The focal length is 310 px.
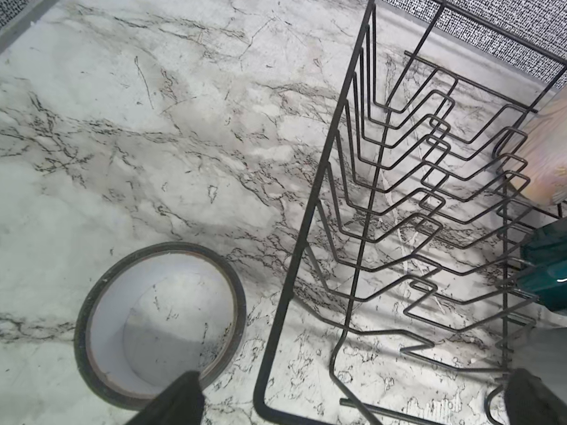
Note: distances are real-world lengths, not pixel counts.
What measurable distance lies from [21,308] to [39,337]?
0.92 inches

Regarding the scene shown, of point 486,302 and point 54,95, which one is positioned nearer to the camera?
point 486,302

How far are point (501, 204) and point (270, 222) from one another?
24.9 centimetres

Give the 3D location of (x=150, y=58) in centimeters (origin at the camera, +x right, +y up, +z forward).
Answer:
(-12.7, 14.3, 34.3)

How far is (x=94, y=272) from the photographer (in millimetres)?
265

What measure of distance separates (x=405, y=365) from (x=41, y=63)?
1.332 feet

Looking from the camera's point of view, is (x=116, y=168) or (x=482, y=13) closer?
(x=116, y=168)

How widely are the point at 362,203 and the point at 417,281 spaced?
88 millimetres

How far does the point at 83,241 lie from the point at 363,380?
0.240 meters

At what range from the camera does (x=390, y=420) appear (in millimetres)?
237

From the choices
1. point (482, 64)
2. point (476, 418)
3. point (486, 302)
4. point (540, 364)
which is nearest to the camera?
point (540, 364)

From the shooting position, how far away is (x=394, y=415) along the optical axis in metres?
0.236

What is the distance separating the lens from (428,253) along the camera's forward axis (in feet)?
0.949

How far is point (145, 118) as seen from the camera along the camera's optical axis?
0.317 metres

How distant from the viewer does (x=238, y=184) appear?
301 millimetres

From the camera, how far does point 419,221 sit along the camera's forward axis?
0.301m

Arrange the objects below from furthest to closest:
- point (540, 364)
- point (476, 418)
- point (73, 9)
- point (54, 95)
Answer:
1. point (73, 9)
2. point (54, 95)
3. point (476, 418)
4. point (540, 364)

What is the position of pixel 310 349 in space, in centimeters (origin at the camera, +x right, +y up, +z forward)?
(2.4, -10.4, 25.3)

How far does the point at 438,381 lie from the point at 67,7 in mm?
481

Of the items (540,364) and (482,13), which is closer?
(540,364)

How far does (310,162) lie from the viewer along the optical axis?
12.44 inches

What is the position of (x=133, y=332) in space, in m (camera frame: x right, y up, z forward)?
(-0.103, -0.080, 0.252)

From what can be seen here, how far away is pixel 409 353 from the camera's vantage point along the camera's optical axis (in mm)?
233
